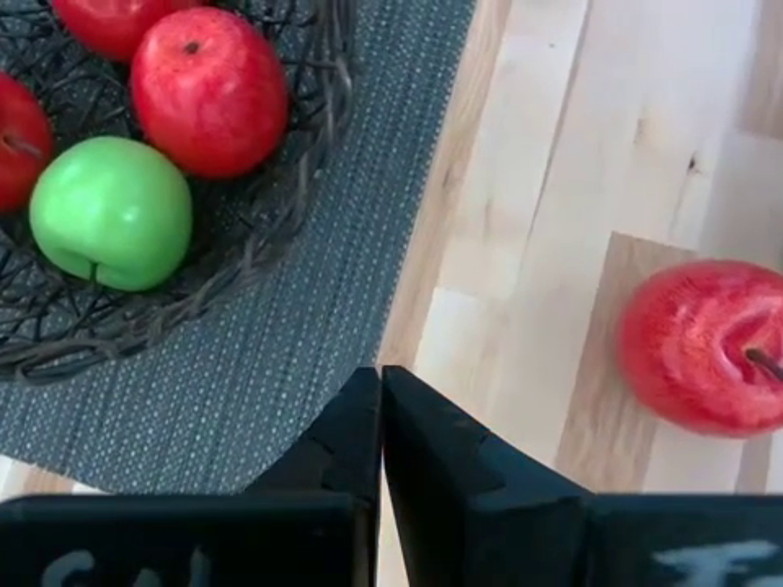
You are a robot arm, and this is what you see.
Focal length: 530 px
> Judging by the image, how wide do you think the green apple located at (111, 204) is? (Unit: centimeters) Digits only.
7.5
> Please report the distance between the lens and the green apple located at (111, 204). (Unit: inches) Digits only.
9.7
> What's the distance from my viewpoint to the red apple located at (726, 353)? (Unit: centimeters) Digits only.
22.0
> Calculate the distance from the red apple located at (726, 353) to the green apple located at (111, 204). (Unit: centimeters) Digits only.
27.9
